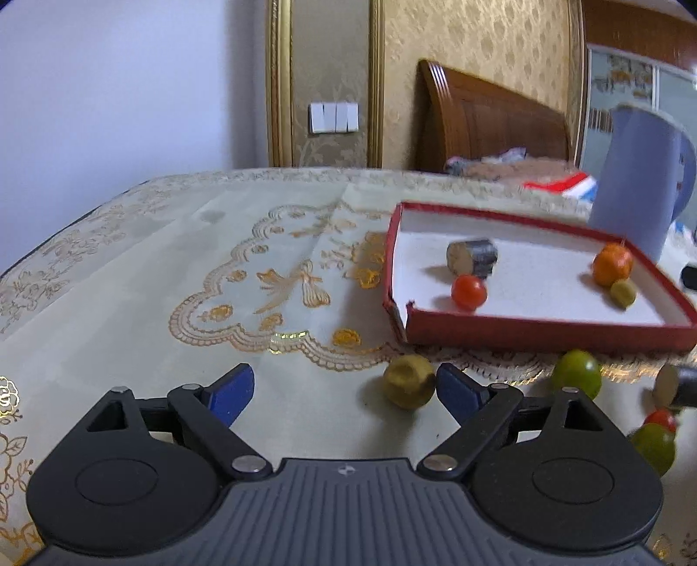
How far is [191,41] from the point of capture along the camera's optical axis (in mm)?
624

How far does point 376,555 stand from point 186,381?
0.173m

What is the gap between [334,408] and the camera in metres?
0.167

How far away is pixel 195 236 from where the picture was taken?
13.89 inches

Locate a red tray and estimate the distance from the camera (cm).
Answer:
(545,335), 18.3 cm

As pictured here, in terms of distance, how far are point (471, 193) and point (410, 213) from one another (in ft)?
0.829

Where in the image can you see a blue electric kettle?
[636, 183]

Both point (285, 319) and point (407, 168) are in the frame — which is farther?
point (407, 168)

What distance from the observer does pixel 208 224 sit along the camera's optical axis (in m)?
0.383

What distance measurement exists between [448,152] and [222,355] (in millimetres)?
1187

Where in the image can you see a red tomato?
(660,418)

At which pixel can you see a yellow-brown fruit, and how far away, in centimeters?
[408,388], 15.7 centimeters

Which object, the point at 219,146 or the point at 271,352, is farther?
the point at 219,146

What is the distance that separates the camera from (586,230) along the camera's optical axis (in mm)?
325

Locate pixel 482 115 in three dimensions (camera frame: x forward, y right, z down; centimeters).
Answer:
(124.5, 62.5, -79.7)

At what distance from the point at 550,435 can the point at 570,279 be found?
0.944ft

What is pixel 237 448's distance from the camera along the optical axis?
0.065m

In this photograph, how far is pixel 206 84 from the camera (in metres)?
0.719

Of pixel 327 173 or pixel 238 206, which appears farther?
pixel 327 173

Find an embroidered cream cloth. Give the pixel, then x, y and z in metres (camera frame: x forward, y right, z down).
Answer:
[174, 279], at (0.274, -0.159, -0.009)

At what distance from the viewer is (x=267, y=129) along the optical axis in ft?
2.657

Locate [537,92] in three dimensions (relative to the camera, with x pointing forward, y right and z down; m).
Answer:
(1.644, 1.311, -1.348)

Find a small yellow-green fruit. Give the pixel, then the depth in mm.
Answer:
(623,292), 230 mm
